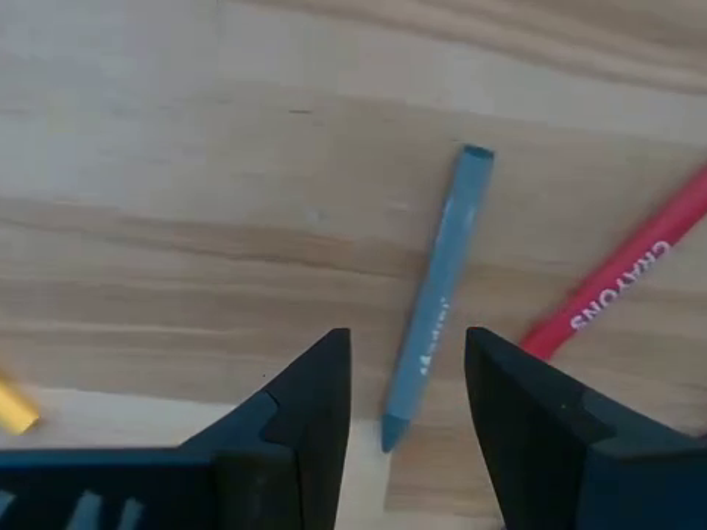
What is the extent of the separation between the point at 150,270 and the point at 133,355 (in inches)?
1.05

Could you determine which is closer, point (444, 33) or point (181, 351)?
point (444, 33)

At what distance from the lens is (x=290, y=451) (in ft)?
0.183

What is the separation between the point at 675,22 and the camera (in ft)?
0.371

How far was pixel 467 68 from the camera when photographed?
11.6 cm

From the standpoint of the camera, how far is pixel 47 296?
0.133m

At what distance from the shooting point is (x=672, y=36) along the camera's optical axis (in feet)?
0.374

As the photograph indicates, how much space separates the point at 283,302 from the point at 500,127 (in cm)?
7.4

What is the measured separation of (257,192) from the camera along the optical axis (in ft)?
0.410

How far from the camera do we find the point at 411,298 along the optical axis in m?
0.132

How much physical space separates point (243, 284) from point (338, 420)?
0.060 meters

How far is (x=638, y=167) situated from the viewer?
0.123m

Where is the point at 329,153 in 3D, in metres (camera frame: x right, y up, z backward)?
(-0.006, 0.028, -0.122)

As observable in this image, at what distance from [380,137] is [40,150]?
0.086 metres

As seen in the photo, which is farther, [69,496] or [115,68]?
[115,68]

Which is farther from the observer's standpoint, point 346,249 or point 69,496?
point 346,249

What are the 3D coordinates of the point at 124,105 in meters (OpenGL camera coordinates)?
(-0.057, 0.039, -0.119)

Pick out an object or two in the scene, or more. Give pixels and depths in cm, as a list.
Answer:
- grey-blue crayon (436,296): 13.0 cm
- red crayon (654,251): 12.3 cm
